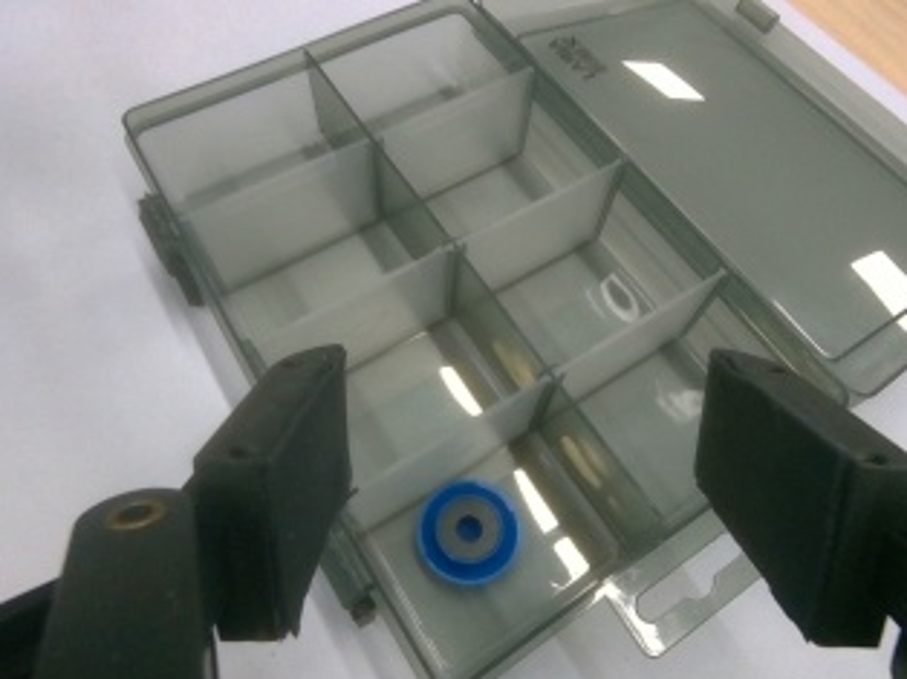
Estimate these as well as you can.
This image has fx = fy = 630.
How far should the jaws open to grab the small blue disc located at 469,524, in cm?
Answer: 2.8 centimeters
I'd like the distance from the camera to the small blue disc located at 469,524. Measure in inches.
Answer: 7.1 inches
